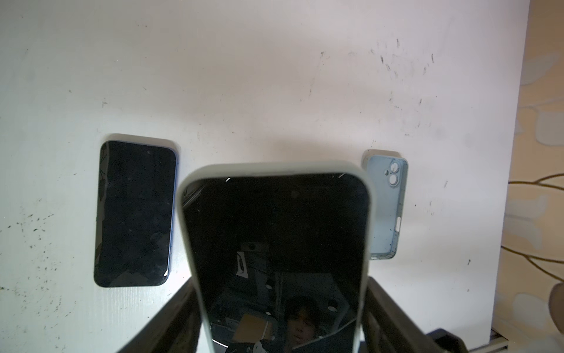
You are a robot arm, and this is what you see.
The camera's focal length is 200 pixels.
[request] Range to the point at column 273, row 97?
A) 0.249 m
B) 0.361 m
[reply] A)
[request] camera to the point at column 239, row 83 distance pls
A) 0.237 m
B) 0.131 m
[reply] A)
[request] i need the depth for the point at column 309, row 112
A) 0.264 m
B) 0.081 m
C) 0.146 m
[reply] A)
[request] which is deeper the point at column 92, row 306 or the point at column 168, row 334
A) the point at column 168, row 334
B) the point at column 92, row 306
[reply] B)
